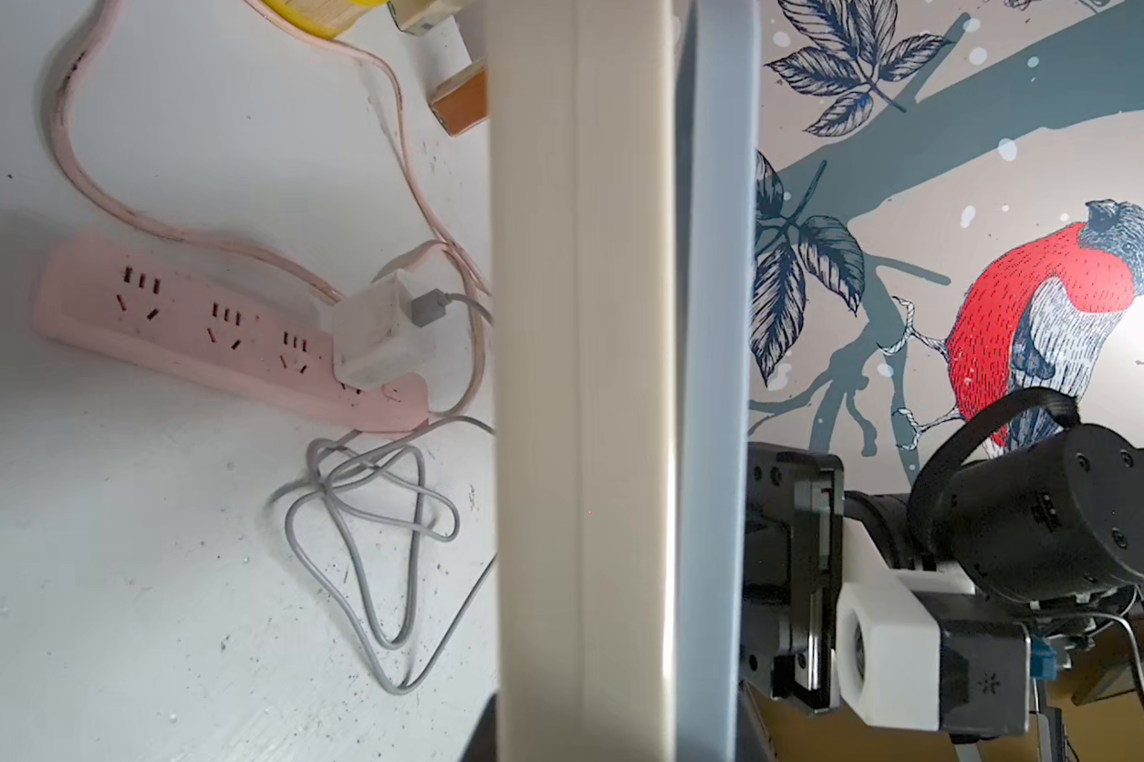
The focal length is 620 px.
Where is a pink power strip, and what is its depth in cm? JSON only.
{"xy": [117, 306], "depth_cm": 28.0}
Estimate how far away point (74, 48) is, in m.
0.326
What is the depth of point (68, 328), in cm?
26.6
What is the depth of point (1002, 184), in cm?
71.5
